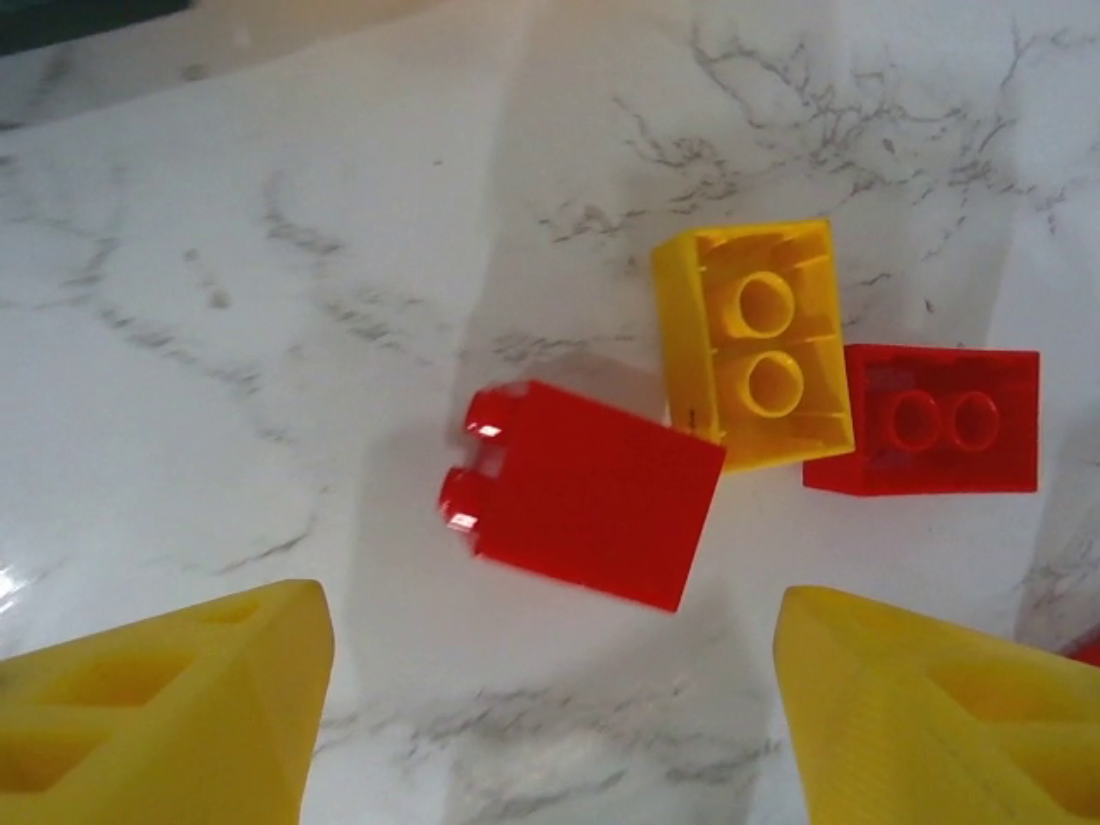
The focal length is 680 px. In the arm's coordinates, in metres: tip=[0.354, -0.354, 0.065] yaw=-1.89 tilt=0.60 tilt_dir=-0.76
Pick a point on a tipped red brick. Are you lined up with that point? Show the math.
Tipped red brick: pixel (583, 494)
Where the gripper would land if it went straight down: (524, 587)
Offset right in the image ≈ 0.011 m
Offset up in the image ≈ 0.015 m
Image right, in the arm's axes = (cos(yaw), sin(yaw)) = (cos(-1.89), sin(-1.89)) = (-0.314, -0.949)
Image up, in the arm's axes = (-sin(yaw), cos(yaw)) = (0.949, -0.314)
Move = offset right × image right + offset up × image up = 0.011 × (-0.314, -0.949) + 0.015 × (0.949, -0.314) = (0.011, -0.015) m
Goal = tip + move = (0.354, -0.354) + (0.011, -0.015) = (0.365, -0.369) m
Length of the move = √(0.011² + (-0.015)²) = 0.019 m
Lined up (within 0.02 m)? 0.019 < 0.02, so yes
